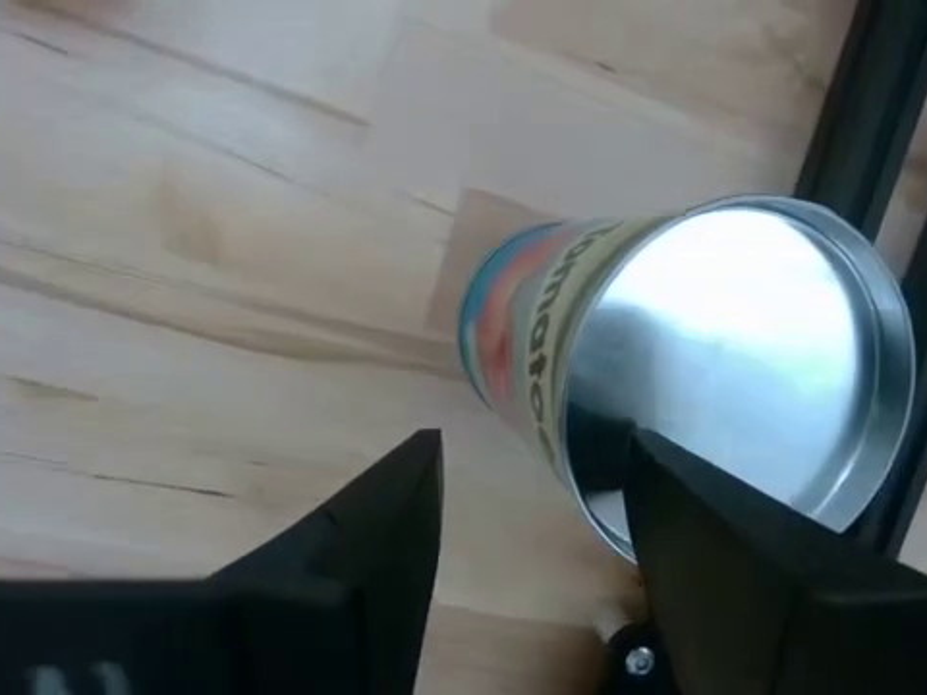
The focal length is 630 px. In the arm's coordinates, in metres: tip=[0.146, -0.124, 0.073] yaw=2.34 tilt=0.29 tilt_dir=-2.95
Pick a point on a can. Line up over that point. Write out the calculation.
Can: at (703, 325)
Going straight down, the gripper lands at: (537, 456)
Error right in the image: about 0.029 m
Error up in the image: about 0.022 m
Image right, in the arm's axes = (cos(yaw), sin(yaw)) = (cos(2.34), sin(2.34)) = (-0.696, 0.718)
Image up, in the arm's axes = (-sin(yaw), cos(yaw)) = (-0.718, -0.696)
Move = error right * image right + error up * image up = 0.029 * (-0.696, 0.718) + 0.022 * (-0.718, -0.696) = (-0.036, 0.006) m
Goal = tip + move = (0.146, -0.124) + (-0.036, 0.006) = (0.110, -0.118) m
Length of the move = sqrt((-0.036)^2 + 0.006^2) = 0.036 m
Lined up to begin with (within 0.02 m)? 0.036 >= 0.02, so no
